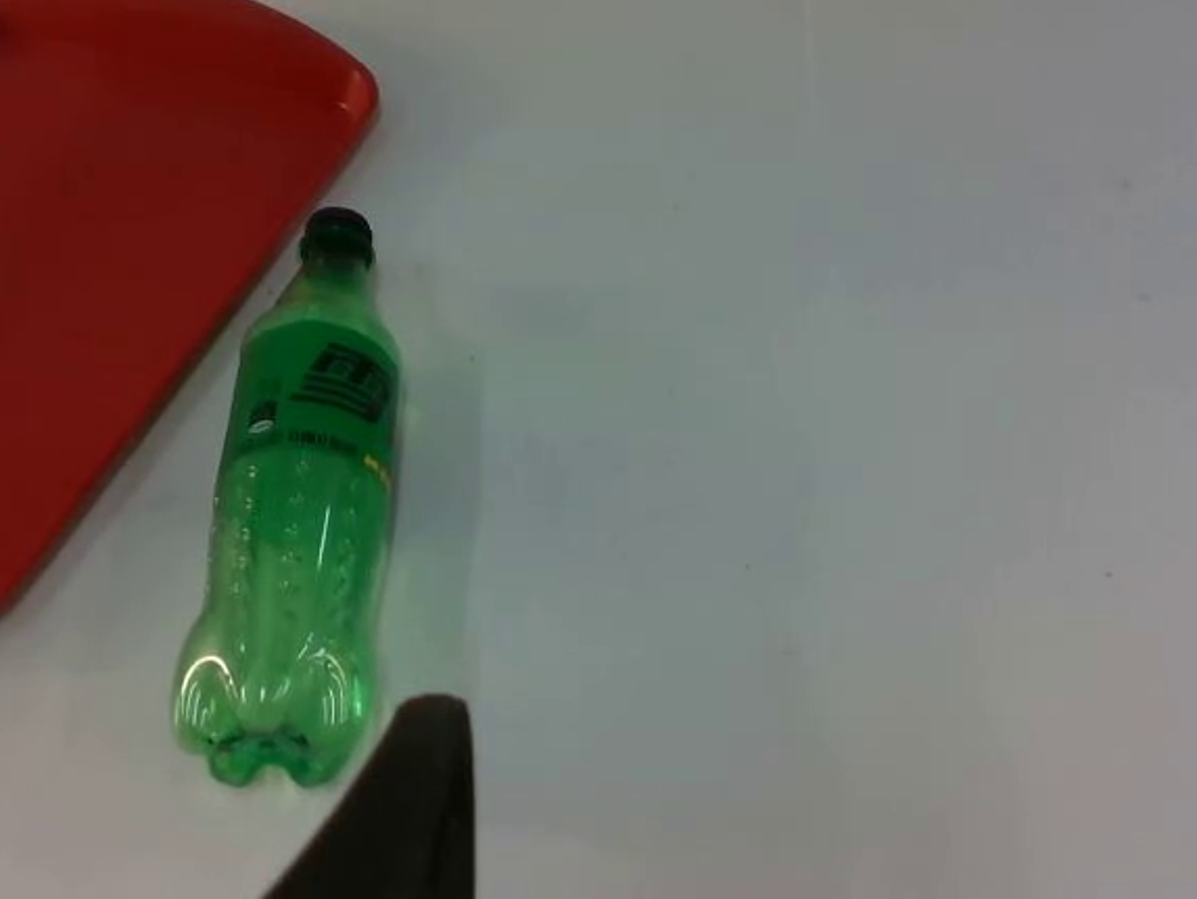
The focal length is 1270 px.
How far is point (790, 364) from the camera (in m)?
0.524
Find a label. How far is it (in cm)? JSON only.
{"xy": [316, 385], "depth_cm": 44.9}
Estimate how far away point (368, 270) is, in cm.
55.0
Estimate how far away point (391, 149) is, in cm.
62.5
